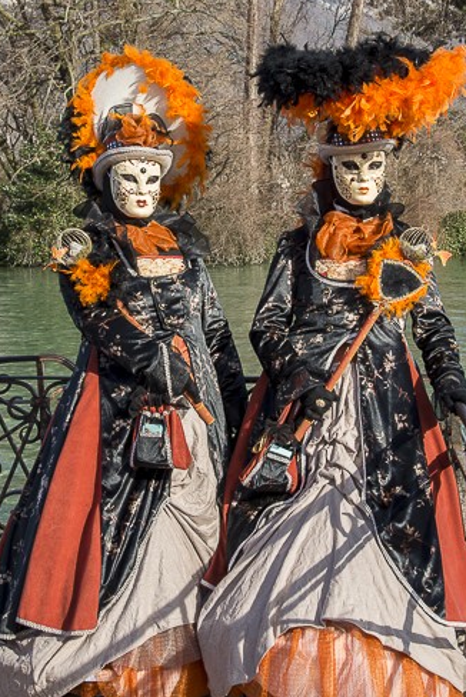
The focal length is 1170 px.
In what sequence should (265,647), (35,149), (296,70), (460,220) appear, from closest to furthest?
(265,647)
(296,70)
(35,149)
(460,220)

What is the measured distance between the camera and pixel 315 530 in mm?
3081

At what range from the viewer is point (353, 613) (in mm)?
2875

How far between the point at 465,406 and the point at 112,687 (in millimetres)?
1207

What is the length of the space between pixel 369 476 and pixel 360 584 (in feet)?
1.15

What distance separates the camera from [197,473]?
3.36 metres

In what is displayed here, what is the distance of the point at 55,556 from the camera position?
126 inches

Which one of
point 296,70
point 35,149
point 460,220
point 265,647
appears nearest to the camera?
point 265,647

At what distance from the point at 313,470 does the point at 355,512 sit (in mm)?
178

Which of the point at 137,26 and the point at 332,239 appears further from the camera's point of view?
the point at 137,26

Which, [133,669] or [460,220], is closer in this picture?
[133,669]

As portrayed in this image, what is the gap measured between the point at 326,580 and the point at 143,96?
1623 mm

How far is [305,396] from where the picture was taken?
3.24m

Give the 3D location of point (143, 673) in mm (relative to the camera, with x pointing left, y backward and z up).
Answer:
(241, -3141, -876)

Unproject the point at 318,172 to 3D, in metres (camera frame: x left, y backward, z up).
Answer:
(-0.27, -3.66, 0.55)

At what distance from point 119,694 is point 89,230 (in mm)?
1353

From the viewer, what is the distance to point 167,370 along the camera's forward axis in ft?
10.9

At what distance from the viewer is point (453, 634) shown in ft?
9.83

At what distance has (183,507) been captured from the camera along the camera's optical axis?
3.30 meters

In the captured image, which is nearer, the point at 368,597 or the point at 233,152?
the point at 368,597

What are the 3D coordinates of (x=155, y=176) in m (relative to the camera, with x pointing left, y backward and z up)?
(0.23, -3.54, 0.52)

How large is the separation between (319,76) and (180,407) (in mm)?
1030

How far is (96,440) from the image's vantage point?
3.33m
